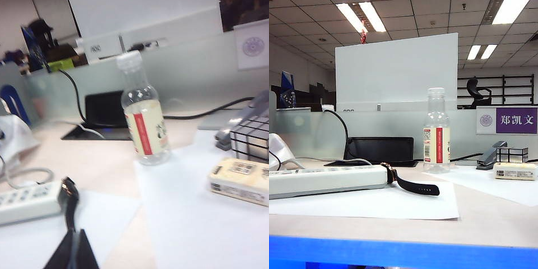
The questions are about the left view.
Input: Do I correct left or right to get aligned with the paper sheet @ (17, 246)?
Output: left
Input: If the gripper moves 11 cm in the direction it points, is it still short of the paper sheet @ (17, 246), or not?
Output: yes
